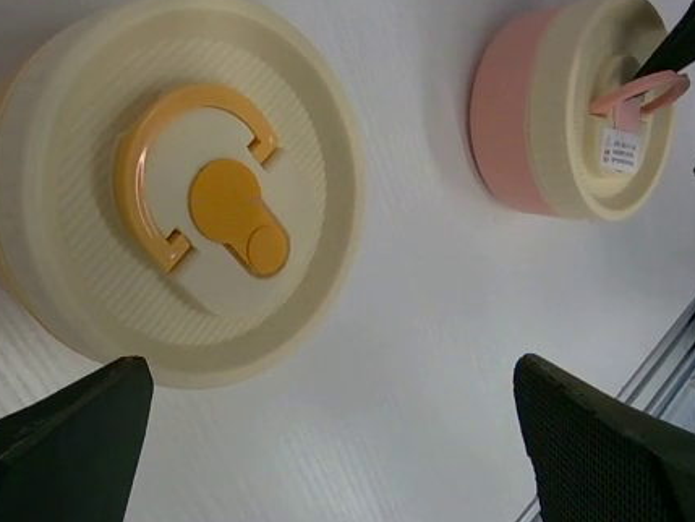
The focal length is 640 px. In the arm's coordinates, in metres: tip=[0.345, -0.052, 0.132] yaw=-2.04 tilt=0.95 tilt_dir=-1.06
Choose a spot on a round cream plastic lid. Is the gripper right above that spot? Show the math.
Round cream plastic lid: pixel (175, 99)
Where the gripper would land: (211, 333)
Offset right in the image: about -0.014 m
Offset up in the image: about 0.068 m
Image right, in the arm's axes = (cos(yaw), sin(yaw)) = (cos(-2.04), sin(-2.04)) = (-0.452, -0.892)
Image up, in the arm's axes = (-sin(yaw), cos(yaw)) = (0.892, -0.452)
Move = offset right * image right + offset up * image up = -0.014 * (-0.452, -0.892) + 0.068 * (0.892, -0.452) = (0.067, -0.018) m
New position = tip + move = (0.345, -0.052) + (0.067, -0.018) = (0.412, -0.070) m
Length of the move = sqrt(0.067^2 + (-0.018)^2) = 0.069 m
Lined up (within 0.02 m)? 0.069 >= 0.02, so no
